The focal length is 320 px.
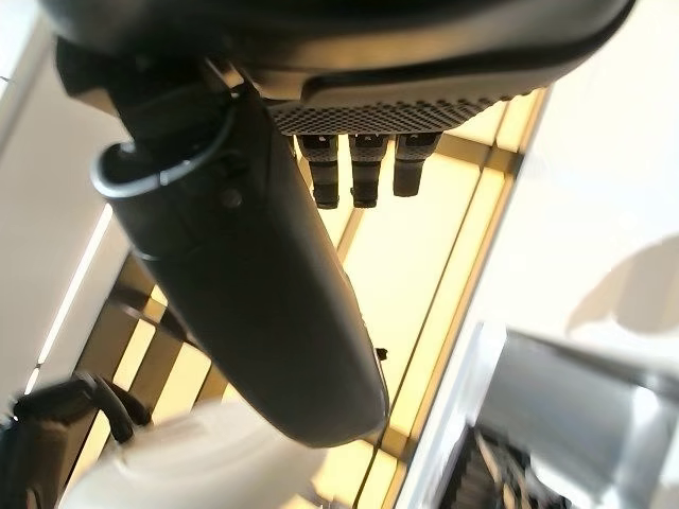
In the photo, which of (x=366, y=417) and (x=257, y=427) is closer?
(x=366, y=417)

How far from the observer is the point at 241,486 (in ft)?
0.793

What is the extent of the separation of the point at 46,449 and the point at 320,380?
0.303 metres

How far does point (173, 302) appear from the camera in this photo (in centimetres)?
6.0

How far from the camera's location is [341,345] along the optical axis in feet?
0.245

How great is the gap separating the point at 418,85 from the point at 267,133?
2.6 cm

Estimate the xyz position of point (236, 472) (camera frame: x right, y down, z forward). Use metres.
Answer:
(-0.078, 0.157, 0.245)

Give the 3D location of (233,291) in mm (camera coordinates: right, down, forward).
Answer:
(-20, 5, 60)

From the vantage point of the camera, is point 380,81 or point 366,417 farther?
point 366,417

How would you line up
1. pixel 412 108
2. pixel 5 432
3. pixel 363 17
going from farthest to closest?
pixel 5 432
pixel 412 108
pixel 363 17

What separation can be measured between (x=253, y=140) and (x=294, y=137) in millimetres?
62

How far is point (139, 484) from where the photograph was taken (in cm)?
24.9

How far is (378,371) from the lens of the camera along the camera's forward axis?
0.299ft

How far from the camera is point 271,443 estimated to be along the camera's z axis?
0.252 meters

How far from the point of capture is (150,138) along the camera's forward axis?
5.0 centimetres

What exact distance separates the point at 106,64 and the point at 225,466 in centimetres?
27.9

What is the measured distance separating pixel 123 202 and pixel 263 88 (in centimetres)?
2.9

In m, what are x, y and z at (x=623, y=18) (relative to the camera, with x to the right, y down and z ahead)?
(0.040, -0.035, 0.044)

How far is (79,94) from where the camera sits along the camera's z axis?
0.047 meters

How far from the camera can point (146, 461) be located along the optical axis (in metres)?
0.258

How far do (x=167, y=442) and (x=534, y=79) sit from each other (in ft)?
1.079

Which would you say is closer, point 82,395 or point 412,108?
point 412,108

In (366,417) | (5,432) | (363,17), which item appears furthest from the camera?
(5,432)
